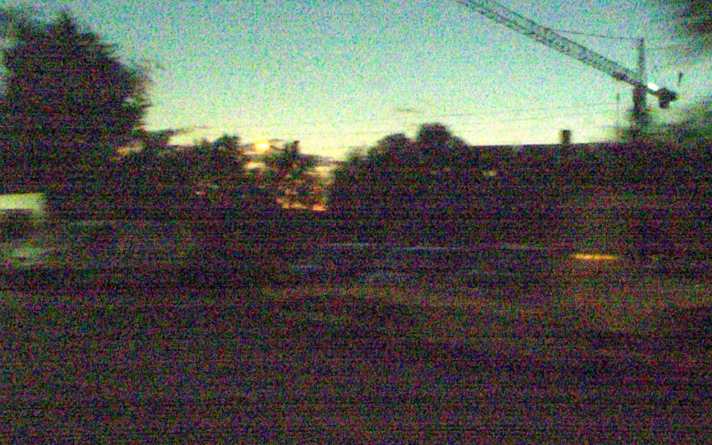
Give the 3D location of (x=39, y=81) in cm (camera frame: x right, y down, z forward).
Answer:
(-1034, -447, 2812)

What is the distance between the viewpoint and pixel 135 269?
2275 cm

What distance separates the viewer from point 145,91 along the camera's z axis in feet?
102

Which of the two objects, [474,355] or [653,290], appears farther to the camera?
[474,355]

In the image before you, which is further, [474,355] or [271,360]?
[474,355]

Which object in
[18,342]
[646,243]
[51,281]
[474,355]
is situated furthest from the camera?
[51,281]

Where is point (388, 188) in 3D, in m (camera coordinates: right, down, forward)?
(1.82, -1.73, 42.88)

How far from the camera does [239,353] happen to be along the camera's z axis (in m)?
11.4

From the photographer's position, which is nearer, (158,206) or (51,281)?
(51,281)

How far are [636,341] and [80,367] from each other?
6.47 metres

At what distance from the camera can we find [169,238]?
23.7 metres

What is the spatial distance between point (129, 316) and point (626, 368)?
953 centimetres

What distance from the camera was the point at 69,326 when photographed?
558 inches

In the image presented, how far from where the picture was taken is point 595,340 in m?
8.79

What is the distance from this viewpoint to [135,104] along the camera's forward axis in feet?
98.9

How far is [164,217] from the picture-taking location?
89.1 feet

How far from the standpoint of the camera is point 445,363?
10253 millimetres

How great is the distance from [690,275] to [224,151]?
152ft

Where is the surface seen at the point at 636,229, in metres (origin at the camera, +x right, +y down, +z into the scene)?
(3.76, 0.10, 10.46)

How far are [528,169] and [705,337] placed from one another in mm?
52705

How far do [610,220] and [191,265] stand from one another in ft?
56.1

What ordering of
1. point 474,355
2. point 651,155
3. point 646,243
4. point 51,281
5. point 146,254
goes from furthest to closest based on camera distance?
point 146,254 > point 51,281 > point 651,155 > point 474,355 > point 646,243

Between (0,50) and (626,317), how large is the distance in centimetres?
2677
